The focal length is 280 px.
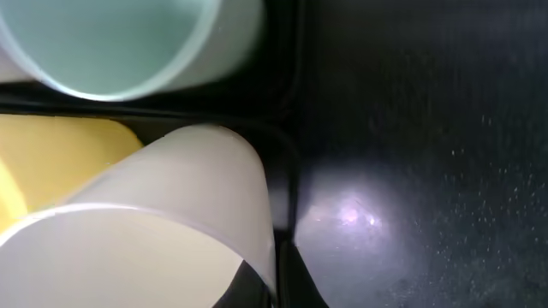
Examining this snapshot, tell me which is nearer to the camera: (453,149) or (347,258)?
(453,149)

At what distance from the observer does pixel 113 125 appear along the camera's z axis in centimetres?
15.8

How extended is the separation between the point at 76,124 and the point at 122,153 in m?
0.03

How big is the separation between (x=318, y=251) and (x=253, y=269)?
10.3 centimetres

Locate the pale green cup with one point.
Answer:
(112,43)

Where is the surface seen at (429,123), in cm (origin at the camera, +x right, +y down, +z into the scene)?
(7.9, -1.7, 14.1)

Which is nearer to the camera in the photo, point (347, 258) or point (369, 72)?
point (369, 72)

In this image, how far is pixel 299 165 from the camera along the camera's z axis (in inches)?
6.21

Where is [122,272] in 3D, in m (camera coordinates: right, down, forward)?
(-0.058, 0.044, 0.107)

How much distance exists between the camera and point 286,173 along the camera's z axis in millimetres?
161

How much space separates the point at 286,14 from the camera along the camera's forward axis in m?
0.14

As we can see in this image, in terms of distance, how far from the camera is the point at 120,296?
4.11 inches

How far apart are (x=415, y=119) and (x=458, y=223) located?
6.2 centimetres

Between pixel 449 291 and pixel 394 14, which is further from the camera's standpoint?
pixel 449 291

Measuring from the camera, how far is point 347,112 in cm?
14.6

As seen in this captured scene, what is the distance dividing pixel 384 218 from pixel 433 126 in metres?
0.06

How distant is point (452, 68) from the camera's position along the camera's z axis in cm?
13.4

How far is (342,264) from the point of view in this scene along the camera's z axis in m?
0.17
